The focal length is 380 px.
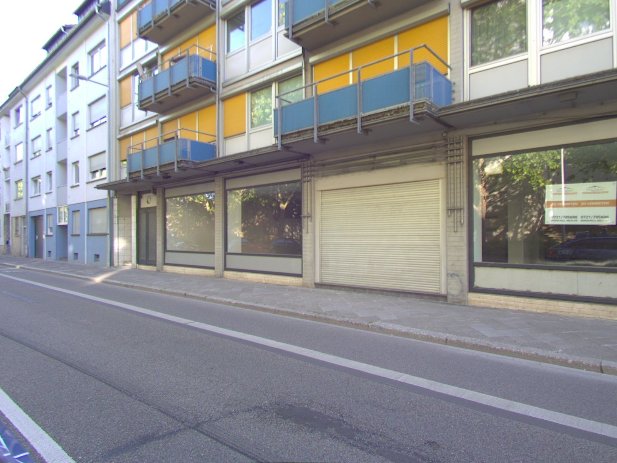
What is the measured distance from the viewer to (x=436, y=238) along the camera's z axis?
331 inches

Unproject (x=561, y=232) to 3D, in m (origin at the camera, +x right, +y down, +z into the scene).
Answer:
(11.59, 0.05, 18.07)

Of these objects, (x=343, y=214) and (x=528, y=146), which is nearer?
(x=528, y=146)

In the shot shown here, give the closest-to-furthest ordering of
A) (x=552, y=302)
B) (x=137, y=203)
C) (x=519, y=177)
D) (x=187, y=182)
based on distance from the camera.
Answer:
1. (x=552, y=302)
2. (x=519, y=177)
3. (x=187, y=182)
4. (x=137, y=203)

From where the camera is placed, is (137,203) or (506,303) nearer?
(506,303)

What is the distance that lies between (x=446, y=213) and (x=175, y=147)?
856 cm

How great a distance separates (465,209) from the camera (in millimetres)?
7907

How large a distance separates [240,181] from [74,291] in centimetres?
599

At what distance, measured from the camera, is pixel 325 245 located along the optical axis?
10.3 m

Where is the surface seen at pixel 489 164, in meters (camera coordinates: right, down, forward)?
(3.72, -1.34, 8.05)

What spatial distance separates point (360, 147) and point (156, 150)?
741 cm

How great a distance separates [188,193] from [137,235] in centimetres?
426

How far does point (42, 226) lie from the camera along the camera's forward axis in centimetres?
2693

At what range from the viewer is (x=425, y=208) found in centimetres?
855

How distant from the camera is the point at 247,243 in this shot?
19.1 m

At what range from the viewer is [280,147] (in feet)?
30.6

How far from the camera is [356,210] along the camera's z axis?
9.67 meters

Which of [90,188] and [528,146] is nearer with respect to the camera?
[528,146]

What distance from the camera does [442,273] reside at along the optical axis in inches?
327

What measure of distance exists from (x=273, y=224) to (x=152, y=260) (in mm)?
6690

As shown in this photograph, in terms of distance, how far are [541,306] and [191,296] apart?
7.86 m

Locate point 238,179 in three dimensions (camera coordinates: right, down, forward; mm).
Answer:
(-2316, -1656, 12591)

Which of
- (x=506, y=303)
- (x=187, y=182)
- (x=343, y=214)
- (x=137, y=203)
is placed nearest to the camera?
(x=506, y=303)
